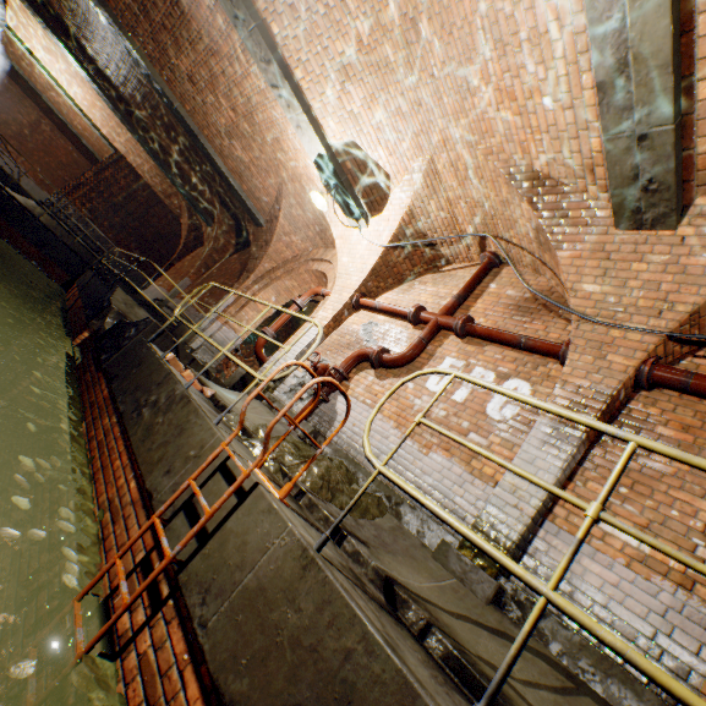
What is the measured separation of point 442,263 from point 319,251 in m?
4.37

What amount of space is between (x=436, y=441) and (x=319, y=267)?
22.1 feet

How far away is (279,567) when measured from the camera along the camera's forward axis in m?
2.08

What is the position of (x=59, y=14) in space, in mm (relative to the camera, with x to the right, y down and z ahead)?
(-8258, -9561, 10911)

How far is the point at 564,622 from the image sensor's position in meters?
3.16

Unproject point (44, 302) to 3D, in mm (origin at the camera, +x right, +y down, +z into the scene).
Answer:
(-11797, -1951, 15134)

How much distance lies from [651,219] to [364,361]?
4257mm

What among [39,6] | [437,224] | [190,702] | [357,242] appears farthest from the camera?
[39,6]

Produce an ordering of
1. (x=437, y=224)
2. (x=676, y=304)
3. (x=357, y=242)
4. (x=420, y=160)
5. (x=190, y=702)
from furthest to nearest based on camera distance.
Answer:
(x=357, y=242)
(x=437, y=224)
(x=420, y=160)
(x=676, y=304)
(x=190, y=702)

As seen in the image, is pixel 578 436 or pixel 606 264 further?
pixel 606 264

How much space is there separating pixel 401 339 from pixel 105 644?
5.16 m

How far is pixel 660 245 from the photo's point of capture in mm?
3946

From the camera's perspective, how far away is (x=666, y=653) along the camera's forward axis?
2769 mm

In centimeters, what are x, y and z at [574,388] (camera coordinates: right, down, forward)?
(237, 37, 417)

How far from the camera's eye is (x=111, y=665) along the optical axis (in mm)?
2255

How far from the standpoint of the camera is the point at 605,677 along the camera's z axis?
2.78 meters

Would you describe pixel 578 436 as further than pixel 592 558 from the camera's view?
Yes

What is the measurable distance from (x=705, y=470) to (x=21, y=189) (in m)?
31.3

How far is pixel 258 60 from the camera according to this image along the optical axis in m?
6.16

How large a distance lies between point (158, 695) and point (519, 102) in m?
5.79

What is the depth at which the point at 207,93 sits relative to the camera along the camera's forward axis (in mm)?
8818

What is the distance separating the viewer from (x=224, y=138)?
9.71 m
